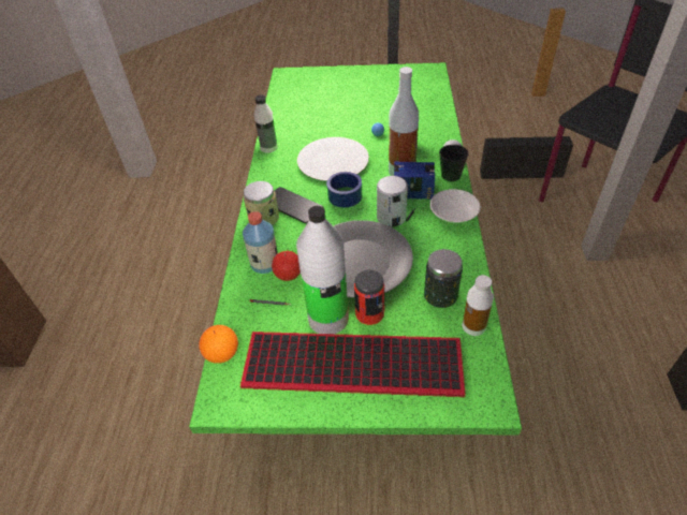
In three-dimensional space, how far apart are the bottle at pixel (265, 126) and the cup at pixel (452, 167)?
around 0.54 meters
In three-dimensional space, how far apart are the bowl at pixel (455, 206) and the phone at pixel (293, 204)?
around 0.42 meters
In three-dimensional space, how far apart are pixel (175, 229) and pixel (279, 488)?
around 1.39 meters
In three-dimensional space, how far apart are pixel (291, 284) and pixel (196, 341)?
around 1.09 meters
